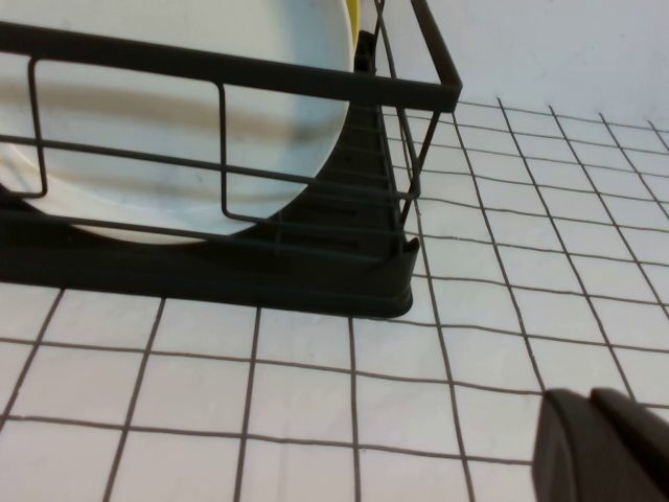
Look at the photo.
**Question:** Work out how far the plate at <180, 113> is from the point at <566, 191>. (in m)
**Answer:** 0.312

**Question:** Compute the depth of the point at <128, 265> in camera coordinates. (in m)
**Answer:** 0.337

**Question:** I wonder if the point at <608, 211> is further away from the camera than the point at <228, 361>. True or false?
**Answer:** True

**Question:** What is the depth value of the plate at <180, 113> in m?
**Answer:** 0.340

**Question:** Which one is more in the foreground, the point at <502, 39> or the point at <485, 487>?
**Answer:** point at <485, 487>

